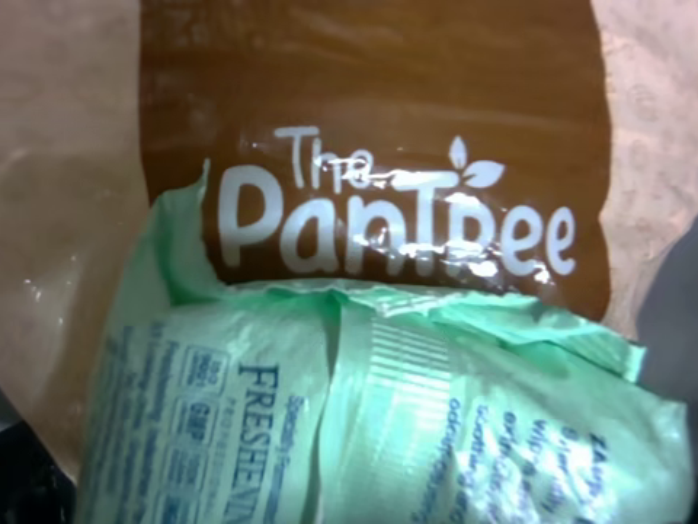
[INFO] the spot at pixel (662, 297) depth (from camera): 12 cm.
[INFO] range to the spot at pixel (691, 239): 12 cm.
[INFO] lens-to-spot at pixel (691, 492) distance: 7 cm.
